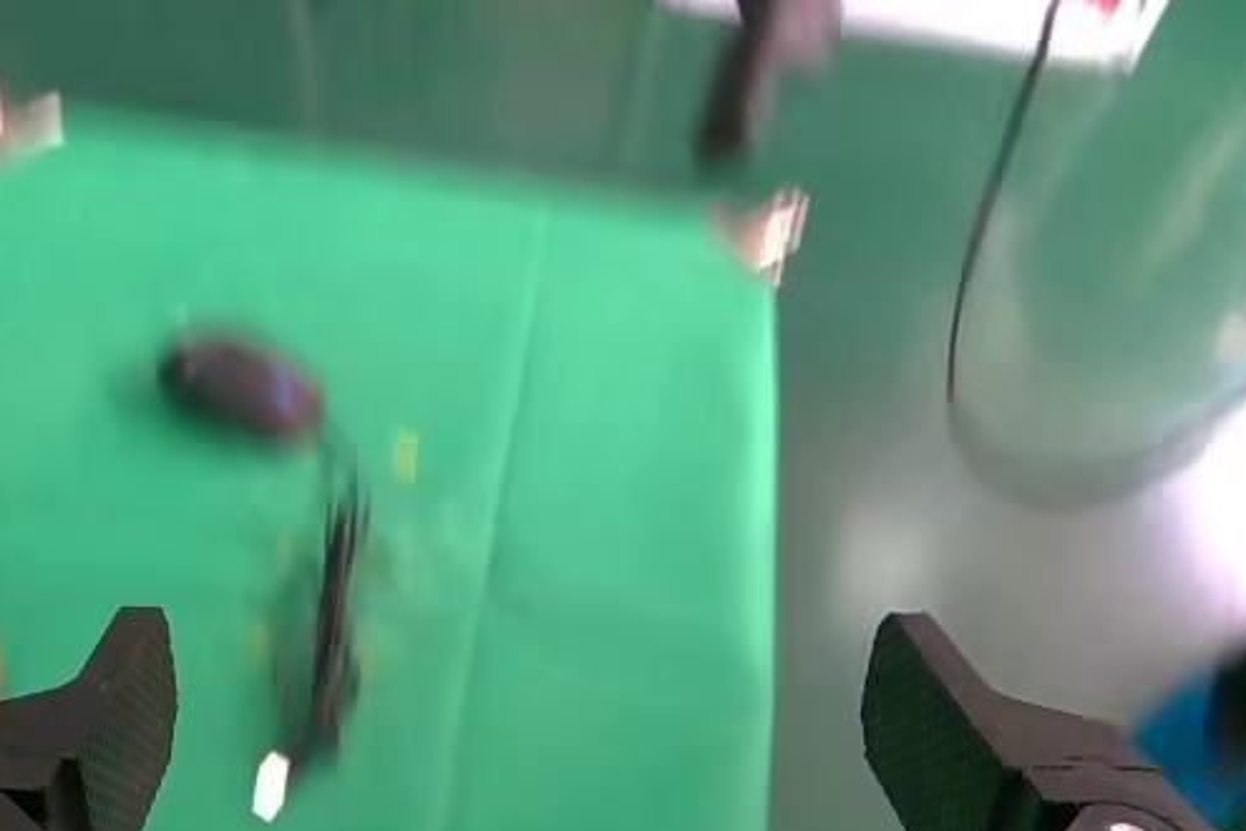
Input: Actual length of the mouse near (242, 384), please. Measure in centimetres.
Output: ~10.0 centimetres
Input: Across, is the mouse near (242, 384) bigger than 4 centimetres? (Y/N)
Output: Y
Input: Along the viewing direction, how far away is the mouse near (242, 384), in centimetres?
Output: ~63.3 centimetres
